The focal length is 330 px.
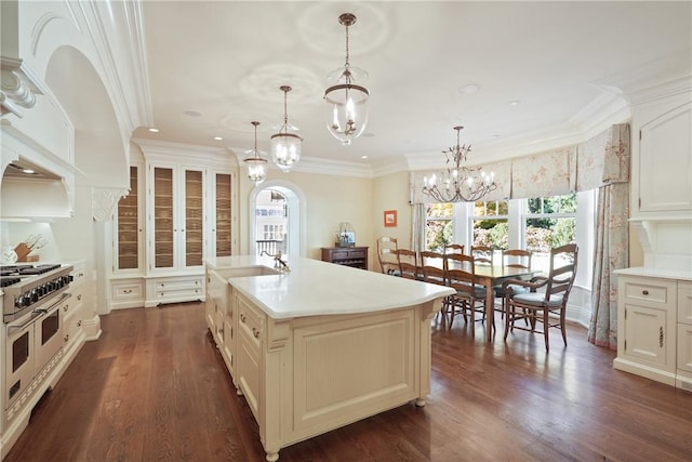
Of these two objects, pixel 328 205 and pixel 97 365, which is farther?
pixel 328 205

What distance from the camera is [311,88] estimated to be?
10.6 ft

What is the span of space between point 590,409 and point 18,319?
12.6 ft

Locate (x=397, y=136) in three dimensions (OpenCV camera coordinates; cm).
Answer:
(78, -143, 502)

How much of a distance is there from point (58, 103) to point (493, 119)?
456 centimetres

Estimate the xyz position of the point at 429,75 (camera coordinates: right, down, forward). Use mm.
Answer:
(754, -1401, 2975)

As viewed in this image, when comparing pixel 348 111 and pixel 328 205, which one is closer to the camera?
pixel 348 111

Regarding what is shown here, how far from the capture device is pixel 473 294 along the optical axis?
13.0ft

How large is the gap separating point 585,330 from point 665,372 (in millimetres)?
1399

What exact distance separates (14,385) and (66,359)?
115 centimetres

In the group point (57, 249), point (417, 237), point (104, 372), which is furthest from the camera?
point (417, 237)

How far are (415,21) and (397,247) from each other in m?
4.70

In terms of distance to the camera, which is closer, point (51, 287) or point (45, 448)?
point (45, 448)

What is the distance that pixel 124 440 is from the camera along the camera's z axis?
202cm

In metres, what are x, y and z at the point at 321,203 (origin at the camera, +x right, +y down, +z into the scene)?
(-0.50, -0.55, 6.79)

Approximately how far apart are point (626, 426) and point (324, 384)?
77.3 inches

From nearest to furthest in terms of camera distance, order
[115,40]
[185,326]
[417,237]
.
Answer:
[115,40]
[185,326]
[417,237]

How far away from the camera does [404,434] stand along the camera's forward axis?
2051 mm

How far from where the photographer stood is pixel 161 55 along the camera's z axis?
8.63ft

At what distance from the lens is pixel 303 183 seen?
658 centimetres

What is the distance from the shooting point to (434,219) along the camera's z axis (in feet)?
21.3

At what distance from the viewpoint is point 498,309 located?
16.4 ft

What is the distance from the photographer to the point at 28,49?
51.1 inches
